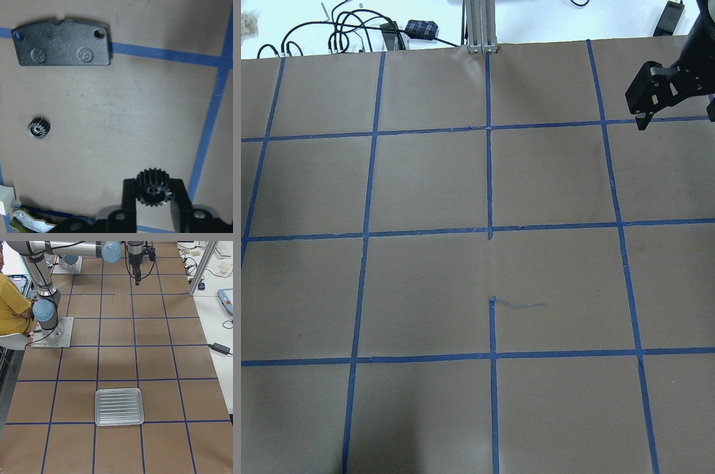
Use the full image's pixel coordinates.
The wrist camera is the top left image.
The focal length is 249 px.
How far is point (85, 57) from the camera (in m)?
0.226
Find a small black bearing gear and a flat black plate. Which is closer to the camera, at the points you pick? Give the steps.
Small black bearing gear: pixel (152, 183), depth ≈ 14.5 cm
Flat black plate: pixel (62, 42), depth ≈ 22.2 cm
Comparison: 14.5 < 22.2
Closer to the camera: small black bearing gear
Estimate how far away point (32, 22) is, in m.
0.227
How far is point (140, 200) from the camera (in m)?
0.139
